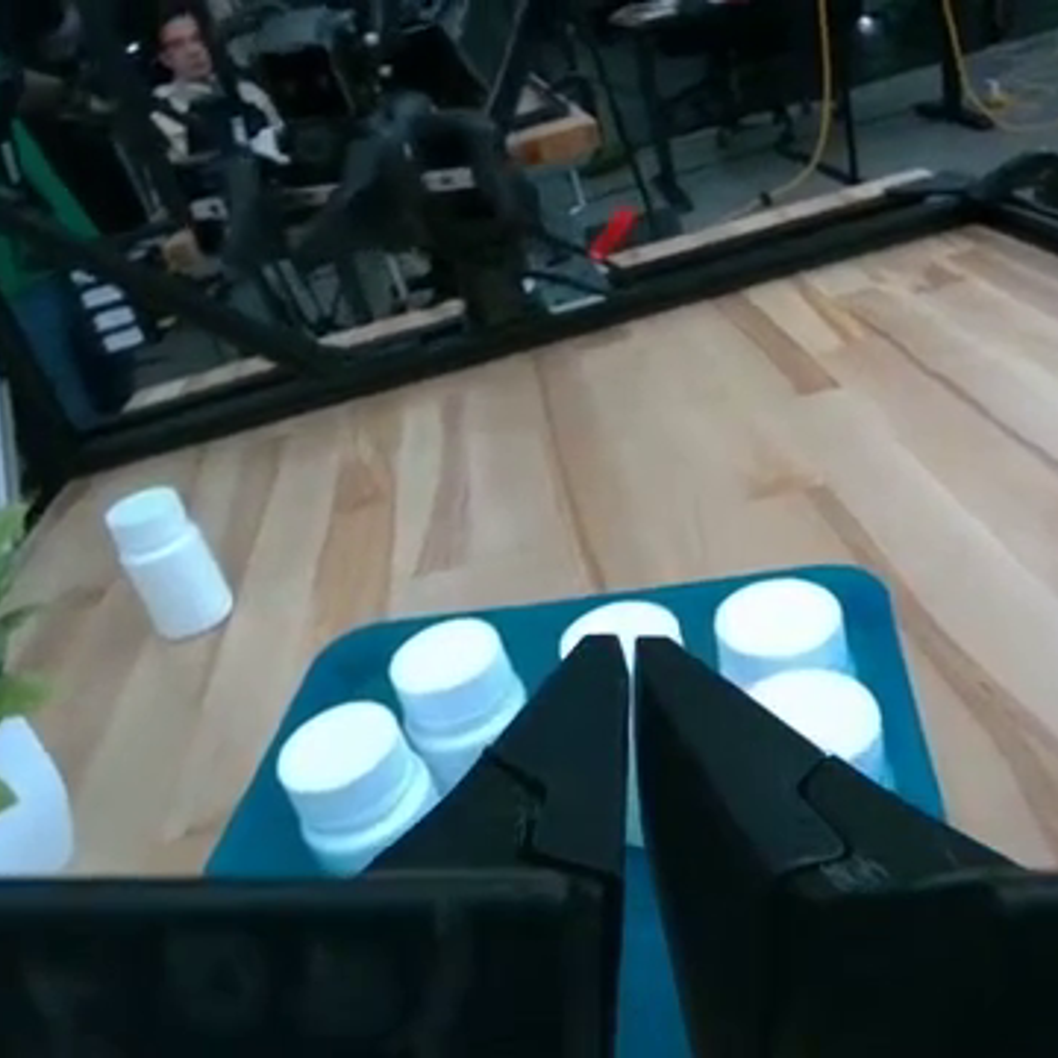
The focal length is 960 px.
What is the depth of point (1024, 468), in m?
0.428
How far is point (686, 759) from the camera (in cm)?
8.0
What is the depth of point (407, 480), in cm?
58.0
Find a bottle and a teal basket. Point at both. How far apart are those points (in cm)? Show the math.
Bottle: at (348, 768), depth ≈ 26.2 cm
Teal basket: at (257, 850), depth ≈ 26.0 cm
Gap in the image plane ≈ 3.3 cm
Depth gap = 26.2 - 26.0 = 0.2 cm
Distance = √(gap in the image plane² + depth gap²) = √(3.3² + 0.2²) = 3.3 cm
